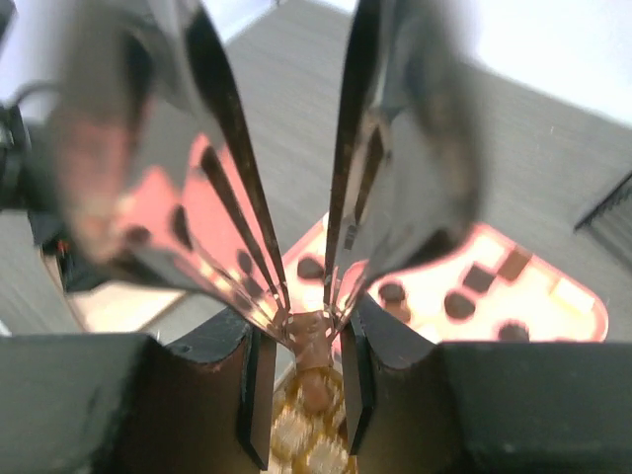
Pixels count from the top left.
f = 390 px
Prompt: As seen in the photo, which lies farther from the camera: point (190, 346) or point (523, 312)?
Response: Point (523, 312)

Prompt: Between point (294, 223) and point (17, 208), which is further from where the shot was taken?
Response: Point (294, 223)

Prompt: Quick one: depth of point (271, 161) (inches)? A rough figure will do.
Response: ~21 inches

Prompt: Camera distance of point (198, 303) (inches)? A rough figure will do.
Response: ~17 inches

